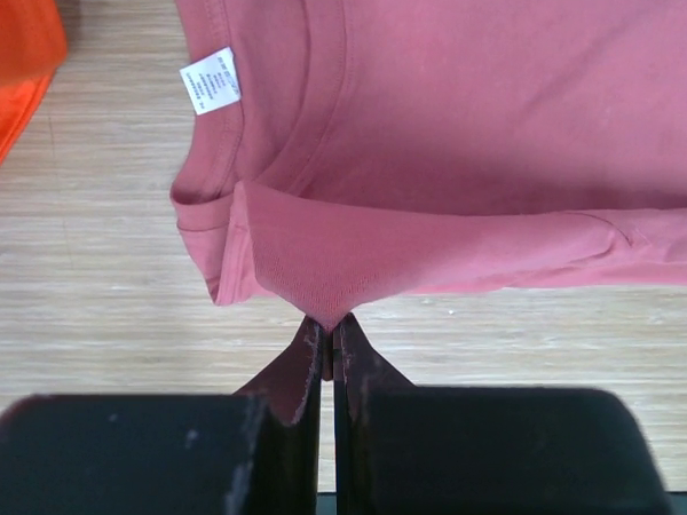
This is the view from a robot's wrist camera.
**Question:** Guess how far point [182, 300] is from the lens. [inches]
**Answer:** About 12.5 in from the camera.

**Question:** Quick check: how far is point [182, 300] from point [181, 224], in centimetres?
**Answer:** Close to 5.9 cm.

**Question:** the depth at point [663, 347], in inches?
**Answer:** Maybe 13.2 in.

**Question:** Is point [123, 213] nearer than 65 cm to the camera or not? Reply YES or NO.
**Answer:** YES

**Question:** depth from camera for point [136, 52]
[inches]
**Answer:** 9.8 in from the camera.

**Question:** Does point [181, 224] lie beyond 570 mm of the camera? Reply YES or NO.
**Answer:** NO

